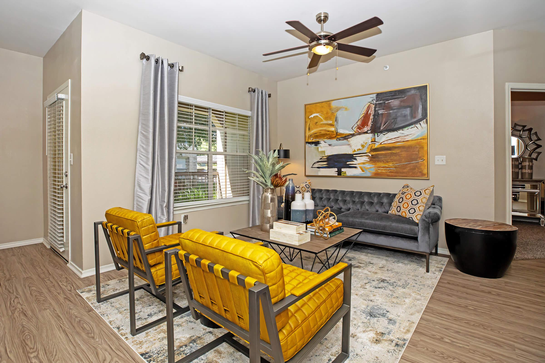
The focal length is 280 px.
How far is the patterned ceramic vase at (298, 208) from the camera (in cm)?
283.8
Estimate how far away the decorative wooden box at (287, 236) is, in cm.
249.0
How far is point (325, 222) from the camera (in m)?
2.707
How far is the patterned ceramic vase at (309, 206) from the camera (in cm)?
295.3
